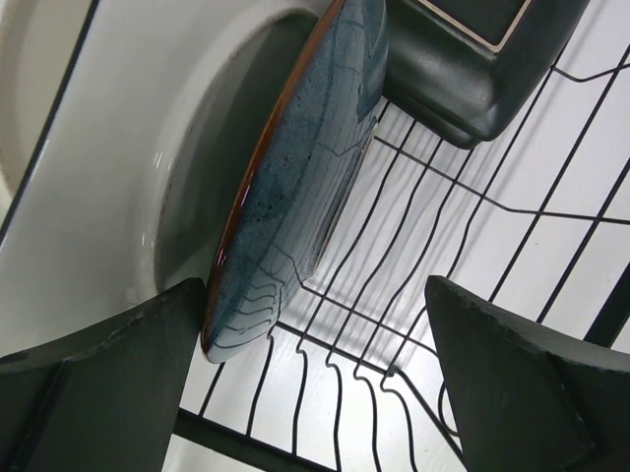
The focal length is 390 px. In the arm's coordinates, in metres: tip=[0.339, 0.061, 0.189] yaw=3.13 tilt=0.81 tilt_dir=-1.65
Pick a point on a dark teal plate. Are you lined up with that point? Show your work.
Dark teal plate: at (241, 287)
Going straight down, the gripper lands at: (298, 244)
Offset right in the image ≈ -0.025 m
Offset up in the image ≈ 0.002 m
Image right, in the arm's axes = (cos(yaw), sin(yaw)) = (cos(3.13), sin(3.13)) = (-1.000, 0.012)
Image up, in the arm's axes = (-sin(yaw), cos(yaw)) = (-0.012, -1.000)
Move = offset right * image right + offset up * image up = -0.025 * (-1.000, 0.012) + 0.002 * (-0.012, -1.000) = (0.025, -0.002) m
Goal = tip + move = (0.339, 0.061) + (0.025, -0.002) = (0.364, 0.059) m
Length of the move = sqrt(0.025^2 + (-0.002)^2) = 0.025 m
Lined up (within 0.02 m)? 0.025 >= 0.02, so no
